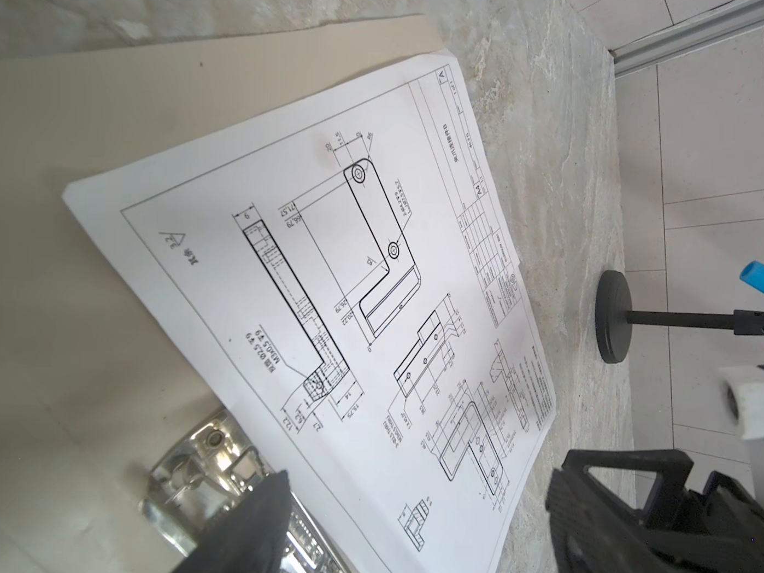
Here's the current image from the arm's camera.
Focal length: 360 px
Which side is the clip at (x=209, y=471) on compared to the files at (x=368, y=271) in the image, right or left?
Left.
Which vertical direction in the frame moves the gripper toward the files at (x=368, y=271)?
Up.
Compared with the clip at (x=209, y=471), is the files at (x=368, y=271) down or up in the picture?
Up.
